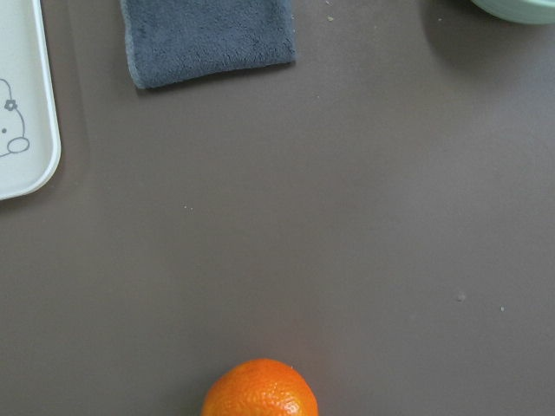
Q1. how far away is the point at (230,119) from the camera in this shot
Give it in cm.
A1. 29.8 cm

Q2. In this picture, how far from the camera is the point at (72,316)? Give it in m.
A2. 0.296 m

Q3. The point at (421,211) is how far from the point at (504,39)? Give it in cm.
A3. 13.7 cm

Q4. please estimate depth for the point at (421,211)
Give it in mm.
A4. 279 mm

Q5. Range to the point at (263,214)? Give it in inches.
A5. 11.4 in

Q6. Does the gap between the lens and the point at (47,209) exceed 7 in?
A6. yes

